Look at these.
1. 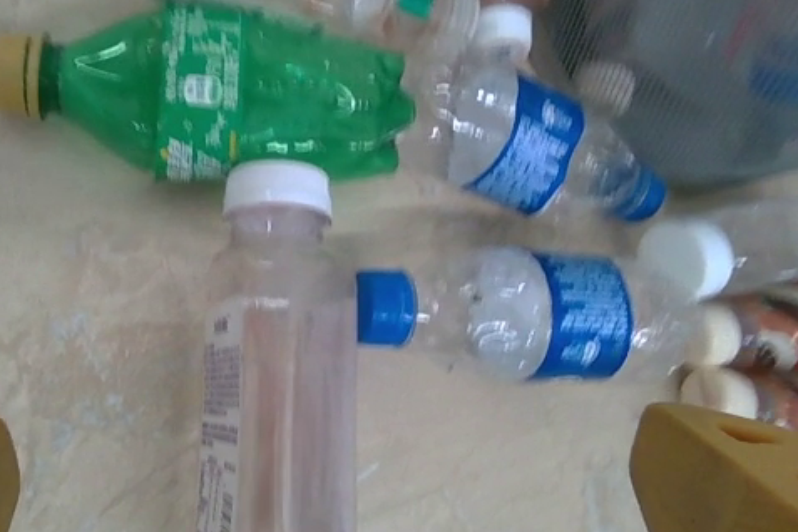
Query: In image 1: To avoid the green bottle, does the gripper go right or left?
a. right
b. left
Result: a
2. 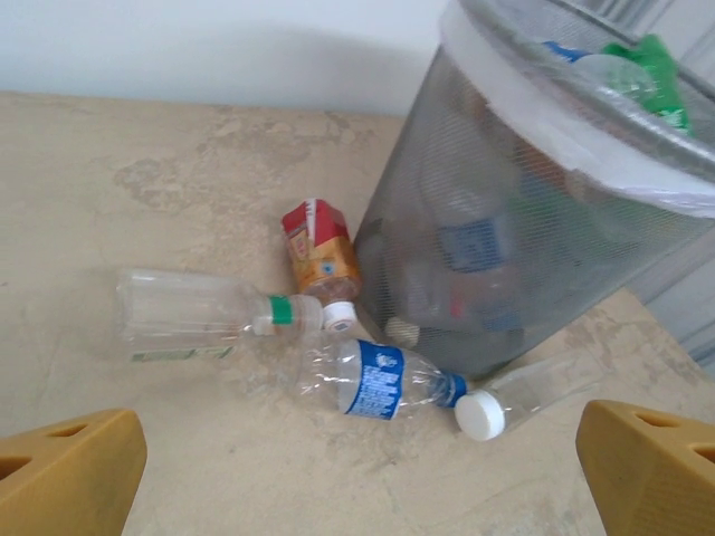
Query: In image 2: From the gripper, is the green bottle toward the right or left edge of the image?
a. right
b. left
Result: a
